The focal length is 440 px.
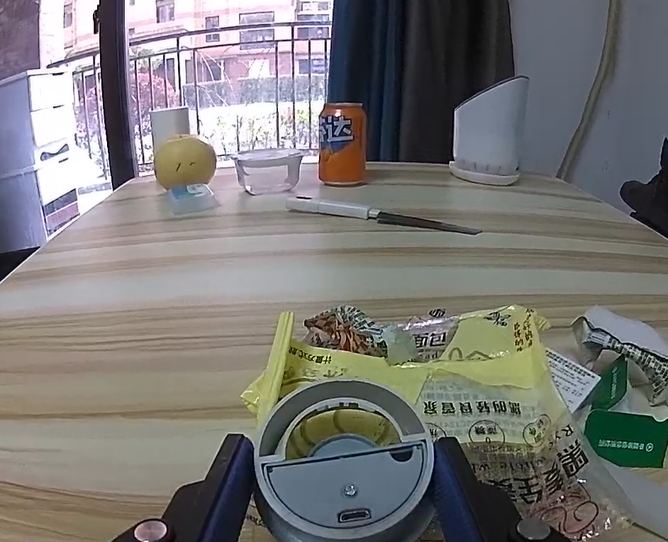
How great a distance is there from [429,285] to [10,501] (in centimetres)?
28.4

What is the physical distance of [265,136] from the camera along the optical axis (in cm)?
180.1

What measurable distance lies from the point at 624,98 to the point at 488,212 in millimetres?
1340

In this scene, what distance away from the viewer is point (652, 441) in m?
0.144

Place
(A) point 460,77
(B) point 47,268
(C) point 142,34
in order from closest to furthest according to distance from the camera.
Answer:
(B) point 47,268
(A) point 460,77
(C) point 142,34

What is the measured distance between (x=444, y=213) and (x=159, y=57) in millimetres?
1613

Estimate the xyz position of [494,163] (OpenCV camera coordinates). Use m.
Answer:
(0.240, -0.170, 0.621)

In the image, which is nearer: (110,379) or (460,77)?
(110,379)

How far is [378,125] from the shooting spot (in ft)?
4.153

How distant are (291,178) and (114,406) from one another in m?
0.414

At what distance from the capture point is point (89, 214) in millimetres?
512

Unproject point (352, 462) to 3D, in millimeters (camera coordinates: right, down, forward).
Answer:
(5, 49, 105)

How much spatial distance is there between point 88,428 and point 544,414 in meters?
0.192

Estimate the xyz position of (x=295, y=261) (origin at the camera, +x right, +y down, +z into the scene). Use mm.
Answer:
(-31, -8, 348)

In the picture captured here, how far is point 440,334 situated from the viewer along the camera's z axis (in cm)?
16.0

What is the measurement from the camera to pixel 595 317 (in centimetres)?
22.9

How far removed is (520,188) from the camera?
635 mm

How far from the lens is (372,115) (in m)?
1.275

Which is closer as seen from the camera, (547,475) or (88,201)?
(547,475)

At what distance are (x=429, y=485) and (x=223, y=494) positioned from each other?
5.1cm

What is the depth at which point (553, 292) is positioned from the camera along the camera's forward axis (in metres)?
0.301

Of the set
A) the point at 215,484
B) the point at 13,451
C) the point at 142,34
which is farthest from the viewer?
the point at 142,34
